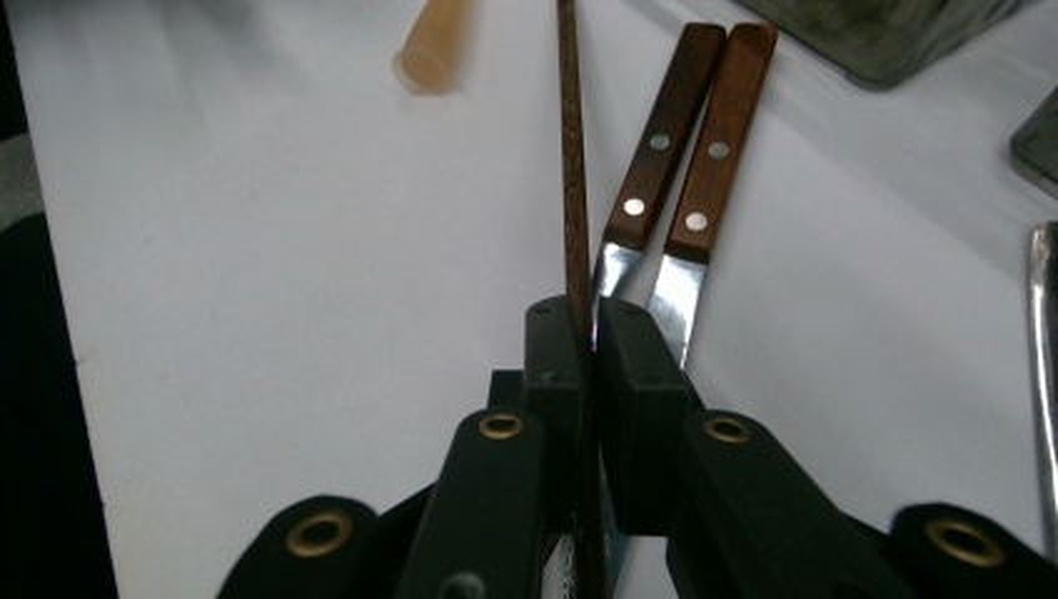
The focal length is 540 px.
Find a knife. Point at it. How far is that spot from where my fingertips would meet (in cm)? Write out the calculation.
Where the fingertips would meet: pixel (571, 331), depth ≈ 11.2 cm
Knife: pixel (752, 41), depth ≈ 18.3 cm
Forward = object depth − fingertip depth = 18.3 − 11.2 = 7.1 cm
Right of the fingertips ≈ 6.7 cm
Down from the fingertips ≈ -9.4 cm
Distance = √(forward² + right² + down²) = √(7.1² + 6.7² + (-9.4)²) = 13.6 cm
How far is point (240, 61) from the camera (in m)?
0.24
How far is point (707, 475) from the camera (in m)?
0.06
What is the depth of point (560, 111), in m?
0.20
